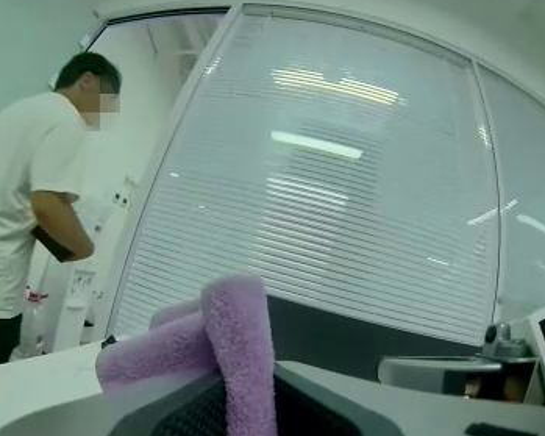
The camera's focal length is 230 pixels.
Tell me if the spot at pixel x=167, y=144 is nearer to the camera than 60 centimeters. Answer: no
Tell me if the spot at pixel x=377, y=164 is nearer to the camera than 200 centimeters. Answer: yes
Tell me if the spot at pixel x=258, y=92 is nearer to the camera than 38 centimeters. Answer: no
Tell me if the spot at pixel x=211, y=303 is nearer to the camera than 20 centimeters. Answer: yes
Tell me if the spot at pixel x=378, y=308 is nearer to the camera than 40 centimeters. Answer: no
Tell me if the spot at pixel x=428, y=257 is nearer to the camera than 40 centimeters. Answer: no
